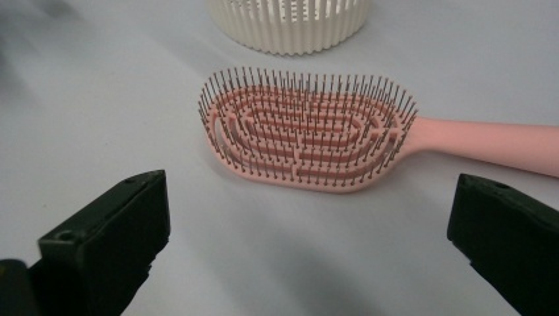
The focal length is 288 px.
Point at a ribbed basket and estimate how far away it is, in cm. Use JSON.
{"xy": [291, 23], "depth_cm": 19.6}
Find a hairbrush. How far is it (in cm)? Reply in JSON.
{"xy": [310, 139], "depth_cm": 16.8}
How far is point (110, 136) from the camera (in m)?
0.20
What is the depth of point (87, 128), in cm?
20.9
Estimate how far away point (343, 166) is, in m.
0.16
